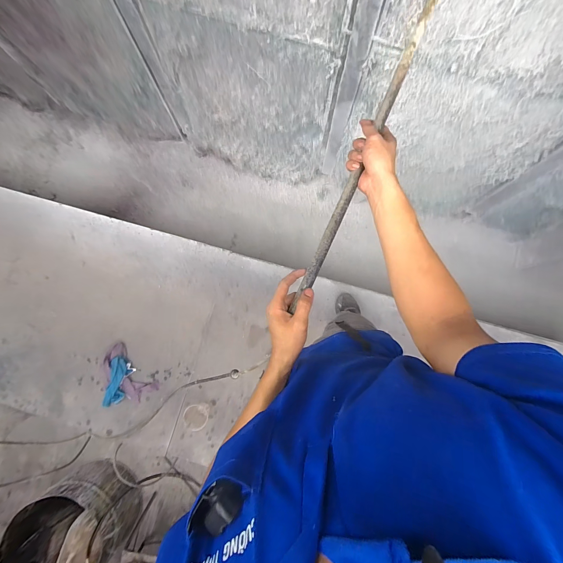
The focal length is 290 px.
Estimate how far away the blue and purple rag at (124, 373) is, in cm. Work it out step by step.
Opposite edges: (118, 342), (118, 403)
Actual size ≈ 32.5 cm
Size in the image = 403 - 342 = 61 px
Distance = focal length * actual size / size in the image = 290 * 32.5 / 61 = 154.5 cm
